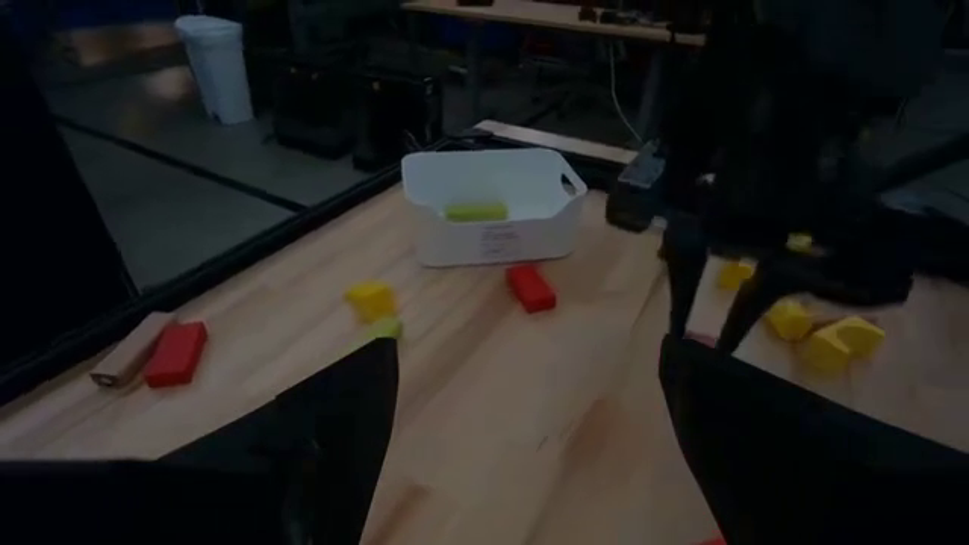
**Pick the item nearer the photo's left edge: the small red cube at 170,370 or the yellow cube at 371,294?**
The small red cube.

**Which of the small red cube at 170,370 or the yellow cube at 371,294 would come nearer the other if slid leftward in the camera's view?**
The yellow cube.

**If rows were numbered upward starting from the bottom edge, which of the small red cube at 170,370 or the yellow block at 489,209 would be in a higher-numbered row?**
The yellow block.

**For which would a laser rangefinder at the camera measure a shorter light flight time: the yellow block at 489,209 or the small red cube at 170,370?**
The small red cube.

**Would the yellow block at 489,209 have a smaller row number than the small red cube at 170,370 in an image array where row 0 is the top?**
Yes.

